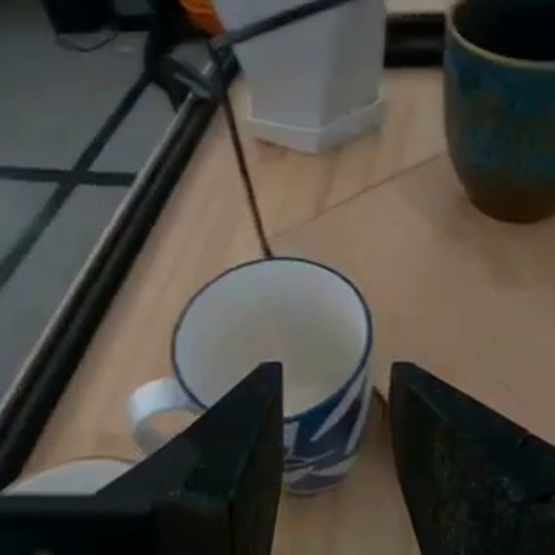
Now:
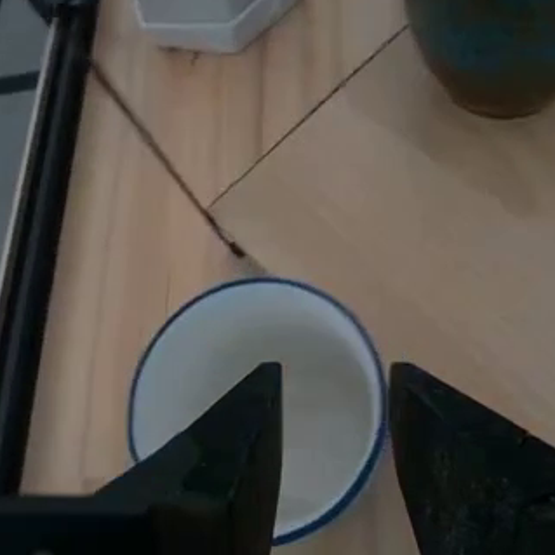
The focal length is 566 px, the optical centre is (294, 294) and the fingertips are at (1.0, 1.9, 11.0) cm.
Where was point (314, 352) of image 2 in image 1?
[318, 338]
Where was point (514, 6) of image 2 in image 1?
[514, 120]
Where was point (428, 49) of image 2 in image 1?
[454, 151]
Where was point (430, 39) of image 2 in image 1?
[459, 144]
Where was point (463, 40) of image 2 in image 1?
[478, 143]
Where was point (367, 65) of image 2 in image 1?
[414, 169]
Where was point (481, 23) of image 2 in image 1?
[494, 133]
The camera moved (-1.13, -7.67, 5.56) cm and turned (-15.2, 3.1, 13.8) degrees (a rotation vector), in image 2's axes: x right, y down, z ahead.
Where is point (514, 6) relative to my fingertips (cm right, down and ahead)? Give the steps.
Match in image 1: (514, 120)
Lens distortion: small
Corrected for the turn = (514, 120) rotated by (15.2, -3.1, -13.8) degrees = (435, -110)
Shift in y = -110 − 6 = -116 px
Pixels from centre = -110 − 294 = -404 px
Depth = (focal length × move down − pixels from centre × move ahead) / shift = (566 × (-7.67) − (-404) × 5.56) / (-116) = (-4341.22 − (-2246.24)) / (-116) = -2094.98 / (-116) = 18.1 cm
Right of the camera ≈ 7.1 cm
Down from the camera ≈ -9.4 cm
Offset = (right, down, depth) − fingertips = (7.1, -9.4, 18.1) − (1.0, 1.9, 11.0) = (6.1, -11.3, 7.1) cm
If I closed now, would that point be between the fingertips? no
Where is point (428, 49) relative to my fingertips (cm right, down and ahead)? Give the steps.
Match in image 1: (454, 151)
Lens distortion: small
Corrected for the turn = (454, 151) rotated by (15.2, -3.1, -13.8) degrees = (377, -56)
Shift in y = -56 − 49 = -105 px
Pixels from centre = -56 − 294 = -350 px
Depth = (focal length × move down − pixels from centre × move ahead) / shift = (566 × (-7.67) − (-350) × 5.56) / (-105) = (-4341.22 − (-1946)) / (-105) = -2395.22 / (-105) = 22.8 cm
Right of the camera ≈ 5.5 cm
Down from the camera ≈ -10.0 cm
Offset = (right, down, depth) − fingertips = (5.5, -10.0, 22.8) − (1.0, 1.9, 11.0) = (4.5, -11.9, 11.8) cm
If I closed now, would that point be between the fingertips? no
